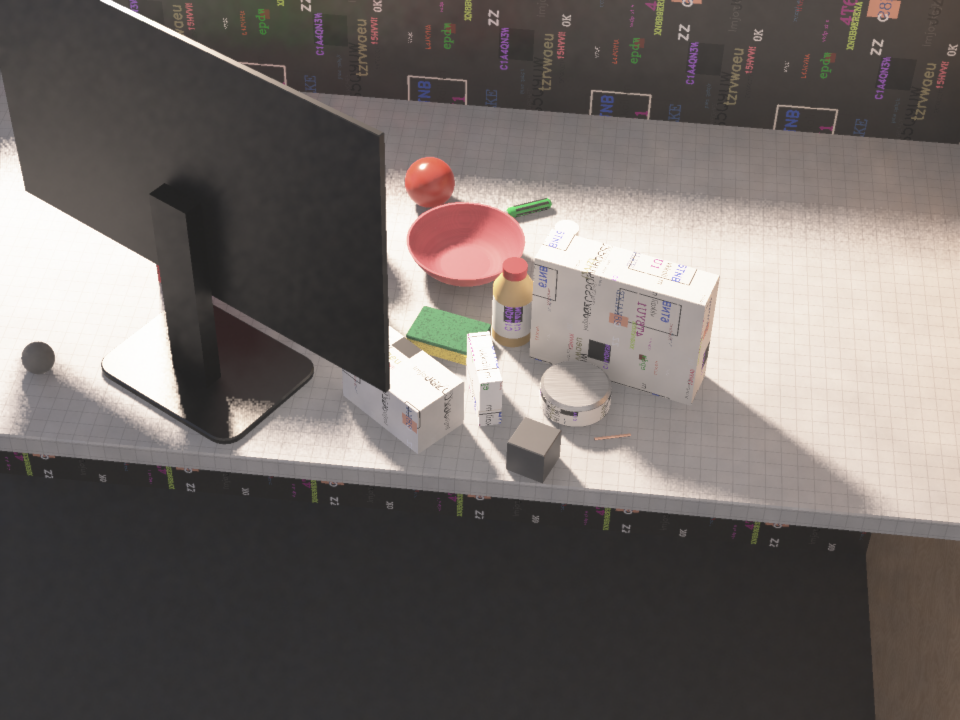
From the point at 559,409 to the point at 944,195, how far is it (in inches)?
27.51

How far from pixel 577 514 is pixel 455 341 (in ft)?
3.413

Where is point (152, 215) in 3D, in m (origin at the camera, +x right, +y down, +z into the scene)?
(-0.364, -0.161, 1.995)

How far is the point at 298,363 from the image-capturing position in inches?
85.58

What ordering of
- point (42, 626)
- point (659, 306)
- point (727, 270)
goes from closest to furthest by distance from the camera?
point (659, 306)
point (727, 270)
point (42, 626)

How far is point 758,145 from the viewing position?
2.516 metres

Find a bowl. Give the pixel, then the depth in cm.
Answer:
(464,242), 234.8 cm

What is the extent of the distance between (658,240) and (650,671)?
0.905 m

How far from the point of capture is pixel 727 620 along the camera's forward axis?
3.047 meters

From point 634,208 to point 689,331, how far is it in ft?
1.261

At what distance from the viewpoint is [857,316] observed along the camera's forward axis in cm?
226.7

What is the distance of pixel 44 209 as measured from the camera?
7.833 feet

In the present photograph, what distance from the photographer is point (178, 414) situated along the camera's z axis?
6.919 ft

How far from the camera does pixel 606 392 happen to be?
211.3cm

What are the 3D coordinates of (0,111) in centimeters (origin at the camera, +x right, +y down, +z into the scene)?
(-67.8, -35.2, 253.9)

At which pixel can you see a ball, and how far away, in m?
[38, 357], 2.139 m

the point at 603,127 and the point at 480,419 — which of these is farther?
the point at 603,127

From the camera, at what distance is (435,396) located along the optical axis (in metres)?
2.053

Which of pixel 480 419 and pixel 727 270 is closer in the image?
pixel 480 419
